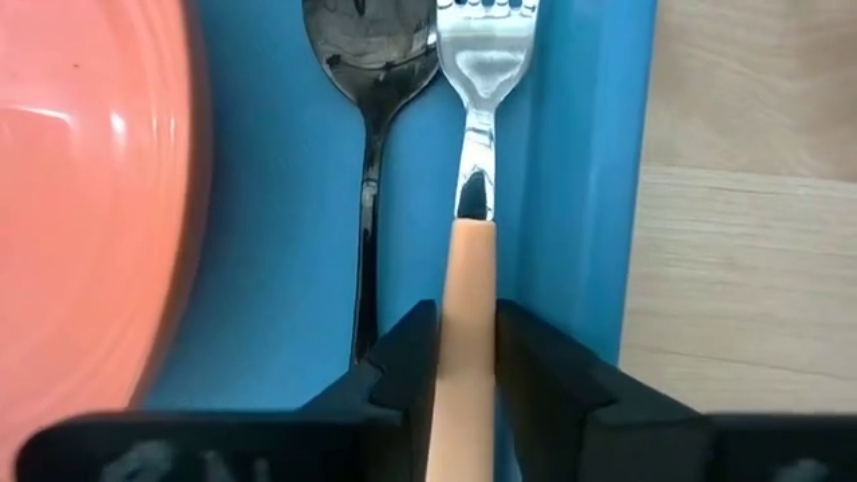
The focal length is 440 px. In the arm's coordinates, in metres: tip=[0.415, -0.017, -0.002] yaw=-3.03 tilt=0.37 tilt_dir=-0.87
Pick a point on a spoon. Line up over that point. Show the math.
Spoon: pixel (370, 34)
Spot straight below the gripper: (470, 316)
Gap right in the picture ~ -0.025 m
Gap up in the picture ~ 0.071 m
Picture right, in the arm's axes = (cos(yaw), sin(yaw)) = (cos(-3.03), sin(-3.03)) = (-0.994, -0.111)
Picture up, in the arm's axes = (-sin(yaw), cos(yaw)) = (0.111, -0.994)
Move = gap right * picture right + gap up * picture up = -0.025 * (-0.994, -0.111) + 0.071 * (0.111, -0.994) = (0.033, -0.068) m
New position = tip + move = (0.415, -0.017) + (0.033, -0.068) = (0.448, -0.085) m
Distance to move = sqrt(0.033**2 + (-0.068)**2) = 0.076 m
Lined up before moving (within 0.02 m)? 0.076 >= 0.02, so no
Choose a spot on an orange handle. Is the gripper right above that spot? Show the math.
Orange handle: pixel (462, 417)
Spot straight below the gripper: (470, 316)
Gap right in the picture ~ 0.001 m
Gap up in the picture ~ -0.019 m
Picture right, in the arm's axes = (cos(yaw), sin(yaw)) = (cos(-3.03), sin(-3.03)) = (-0.994, -0.111)
Picture up, in the arm's axes = (-sin(yaw), cos(yaw)) = (0.111, -0.994)
Move = gap right * picture right + gap up * picture up = 0.001 * (-0.994, -0.111) + (-0.019) * (0.111, -0.994) = (-0.003, 0.019) m
New position = tip + move = (0.415, -0.017) + (-0.003, 0.019) = (0.412, 0.002) m
Distance to move = sqrt((-0.003)**2 + 0.019**2) = 0.019 m
Lined up (within 0.02 m)? 0.019 < 0.02, so yes
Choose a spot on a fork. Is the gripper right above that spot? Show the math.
Fork: pixel (486, 34)
Spot straight below the gripper: (470, 316)
Gap right in the picture ~ 0.004 m
Gap up in the picture ~ 0.066 m
Picture right, in the arm's axes = (cos(yaw), sin(yaw)) = (cos(-3.03), sin(-3.03)) = (-0.994, -0.111)
Picture up, in the arm's axes = (-sin(yaw), cos(yaw)) = (0.111, -0.994)
Move = gap right * picture right + gap up * picture up = 0.004 * (-0.994, -0.111) + 0.066 * (0.111, -0.994) = (0.003, -0.066) m
New position = tip + move = (0.415, -0.017) + (0.003, -0.066) = (0.418, -0.083) m
Distance to move = sqrt(0.003**2 + (-0.066)**2) = 0.066 m
Lined up (within 0.02 m)? 0.066 >= 0.02, so no
